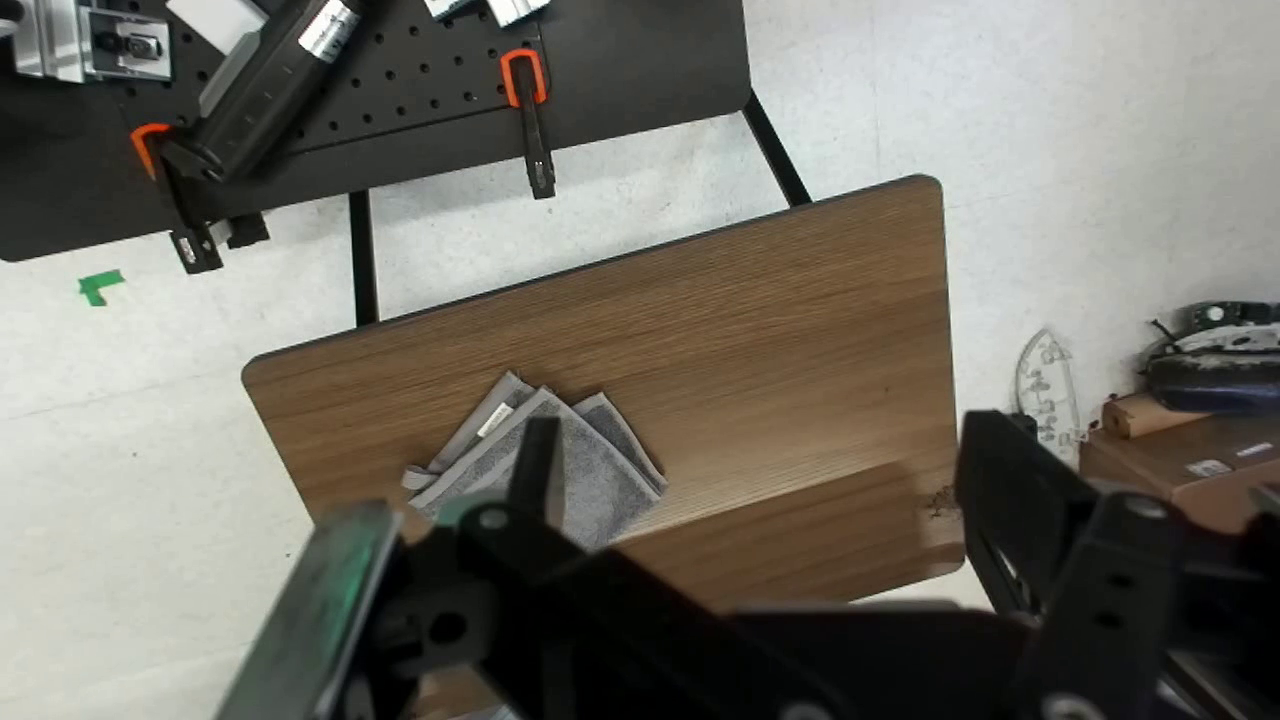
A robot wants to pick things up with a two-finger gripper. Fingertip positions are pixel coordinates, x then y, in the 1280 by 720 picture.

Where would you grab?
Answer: [[501, 119], [562, 109]]

